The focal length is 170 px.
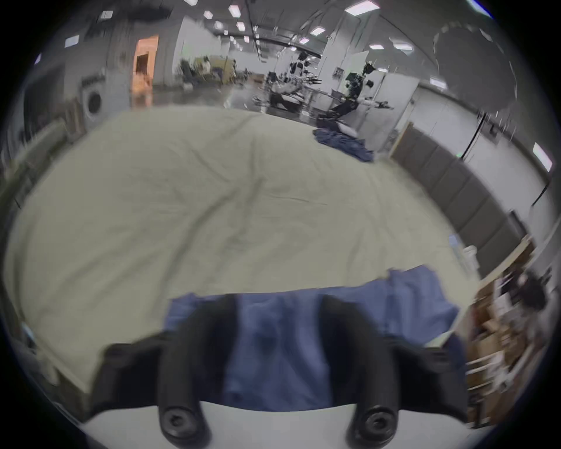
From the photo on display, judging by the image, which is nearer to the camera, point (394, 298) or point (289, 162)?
point (394, 298)

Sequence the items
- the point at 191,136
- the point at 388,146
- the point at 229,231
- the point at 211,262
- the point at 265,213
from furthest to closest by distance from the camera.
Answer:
the point at 388,146 → the point at 191,136 → the point at 265,213 → the point at 229,231 → the point at 211,262

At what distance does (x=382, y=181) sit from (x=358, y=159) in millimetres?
175

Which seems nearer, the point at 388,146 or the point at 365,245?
the point at 365,245

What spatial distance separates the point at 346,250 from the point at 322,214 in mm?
90

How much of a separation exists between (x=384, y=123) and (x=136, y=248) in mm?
3615

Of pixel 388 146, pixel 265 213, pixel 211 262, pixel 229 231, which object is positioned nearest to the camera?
pixel 211 262

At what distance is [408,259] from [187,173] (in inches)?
20.83

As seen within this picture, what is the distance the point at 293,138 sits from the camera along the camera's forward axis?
624 millimetres

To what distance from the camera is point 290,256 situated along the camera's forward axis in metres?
0.241

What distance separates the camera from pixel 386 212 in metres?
0.409

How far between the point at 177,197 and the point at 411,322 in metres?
0.453

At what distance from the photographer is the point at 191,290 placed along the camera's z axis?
17.3cm

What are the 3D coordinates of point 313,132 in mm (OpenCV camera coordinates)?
(180, -498, 794)

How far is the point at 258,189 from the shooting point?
0.330 meters

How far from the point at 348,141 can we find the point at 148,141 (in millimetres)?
849

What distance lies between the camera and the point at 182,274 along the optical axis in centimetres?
18.2

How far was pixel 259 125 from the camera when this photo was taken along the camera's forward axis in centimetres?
67.2

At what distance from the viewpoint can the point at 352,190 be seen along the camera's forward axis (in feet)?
1.438

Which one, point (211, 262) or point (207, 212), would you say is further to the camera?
point (207, 212)

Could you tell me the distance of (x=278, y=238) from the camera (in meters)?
0.258

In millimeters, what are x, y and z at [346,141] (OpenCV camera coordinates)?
(324, -411, 709)

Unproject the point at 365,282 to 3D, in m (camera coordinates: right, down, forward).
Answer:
(0.137, 0.092, 0.236)
